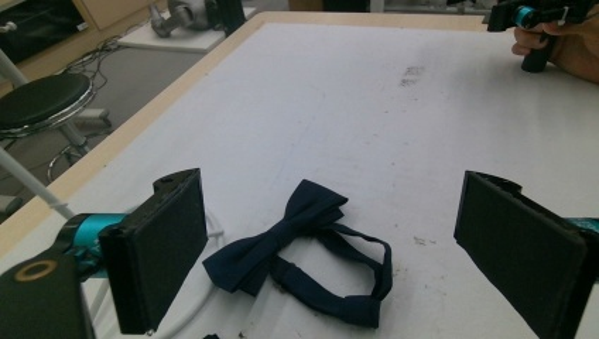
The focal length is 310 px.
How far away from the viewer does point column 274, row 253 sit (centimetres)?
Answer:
23.2 centimetres
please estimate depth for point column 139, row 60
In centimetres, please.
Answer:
215.0 centimetres
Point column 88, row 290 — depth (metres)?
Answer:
0.244 metres
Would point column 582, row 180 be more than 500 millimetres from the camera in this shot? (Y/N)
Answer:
N
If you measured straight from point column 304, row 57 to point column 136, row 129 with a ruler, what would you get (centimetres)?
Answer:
26.3 centimetres
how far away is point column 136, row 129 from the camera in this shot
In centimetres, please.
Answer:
42.0 centimetres
